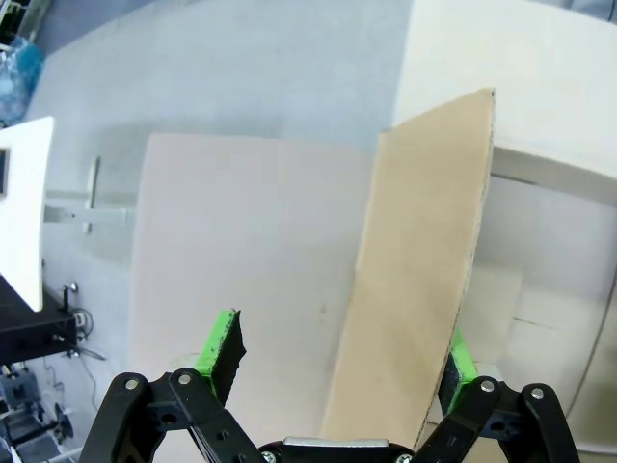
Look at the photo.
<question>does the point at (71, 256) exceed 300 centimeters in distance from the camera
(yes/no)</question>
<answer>No</answer>
